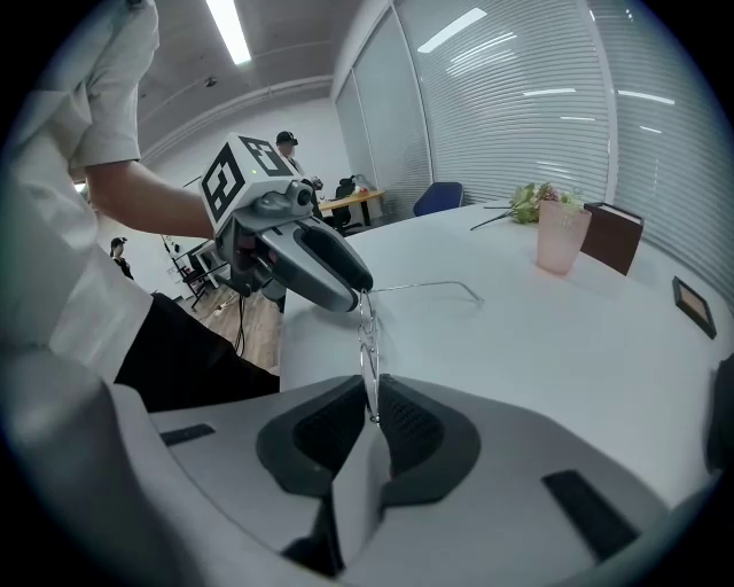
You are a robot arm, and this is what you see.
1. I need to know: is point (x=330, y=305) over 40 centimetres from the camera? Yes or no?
no
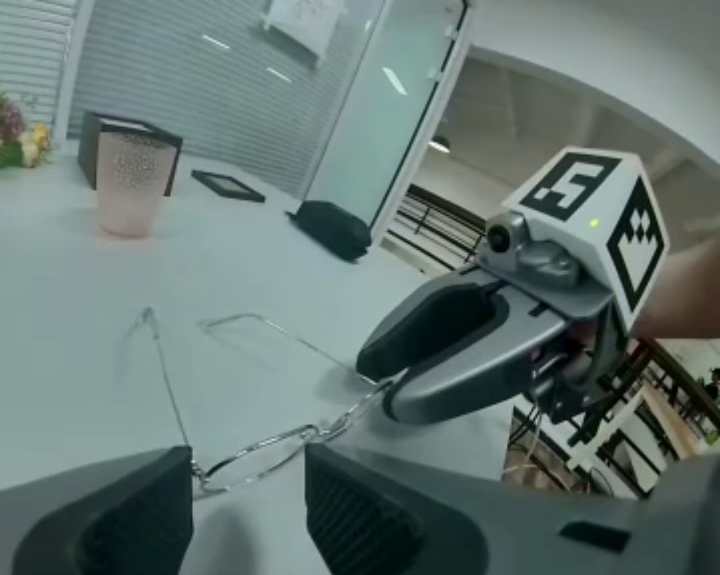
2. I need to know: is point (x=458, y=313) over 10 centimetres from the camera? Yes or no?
yes
